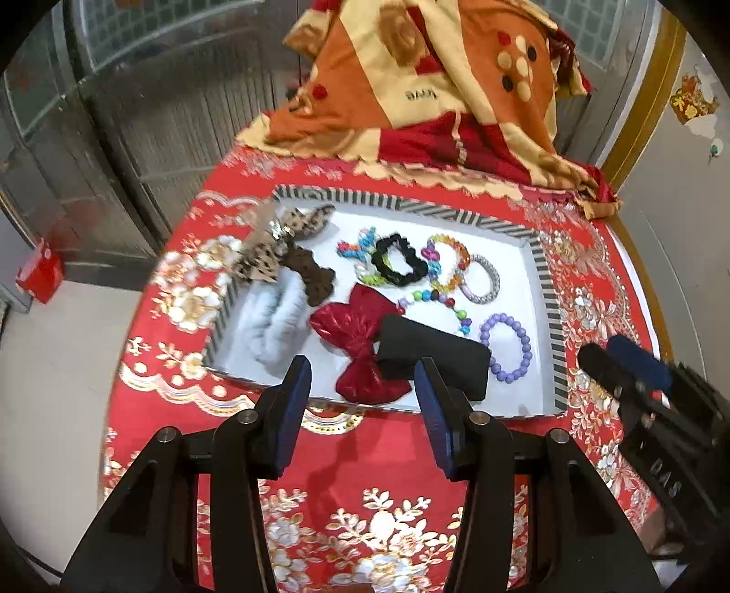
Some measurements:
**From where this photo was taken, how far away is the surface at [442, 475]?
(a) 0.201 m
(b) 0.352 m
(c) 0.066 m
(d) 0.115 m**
(a) 0.201 m

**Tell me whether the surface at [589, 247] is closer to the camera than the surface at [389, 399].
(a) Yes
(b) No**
(b) No

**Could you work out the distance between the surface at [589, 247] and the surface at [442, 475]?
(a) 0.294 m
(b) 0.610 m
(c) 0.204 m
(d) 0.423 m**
(d) 0.423 m

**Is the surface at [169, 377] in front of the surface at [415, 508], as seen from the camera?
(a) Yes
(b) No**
(b) No

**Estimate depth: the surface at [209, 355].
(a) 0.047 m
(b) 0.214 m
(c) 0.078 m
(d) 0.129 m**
(b) 0.214 m

